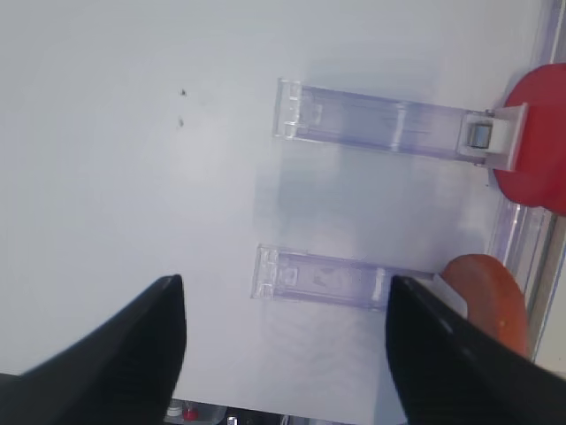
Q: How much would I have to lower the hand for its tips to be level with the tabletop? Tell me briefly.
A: I'd estimate 18.3 cm.
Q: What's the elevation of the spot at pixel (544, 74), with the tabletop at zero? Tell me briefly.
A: It's 4.6 cm up.
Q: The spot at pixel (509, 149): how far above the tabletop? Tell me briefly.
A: Its height is 4.5 cm.
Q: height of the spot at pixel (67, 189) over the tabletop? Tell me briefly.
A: It's 0.0 cm up.
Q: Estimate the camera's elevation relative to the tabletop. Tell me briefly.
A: The camera is at 29.8 cm.
